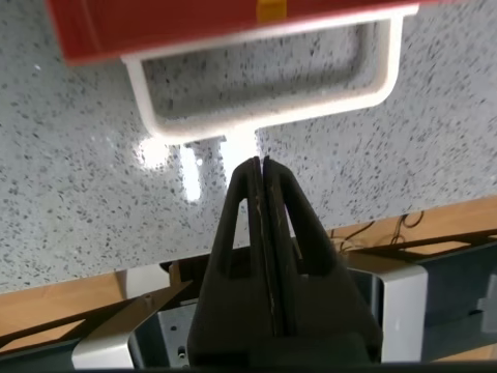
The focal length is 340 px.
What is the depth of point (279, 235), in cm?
9.1
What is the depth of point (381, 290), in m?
0.35
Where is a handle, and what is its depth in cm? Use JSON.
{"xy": [295, 108], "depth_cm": 19.2}
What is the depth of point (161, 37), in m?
0.19
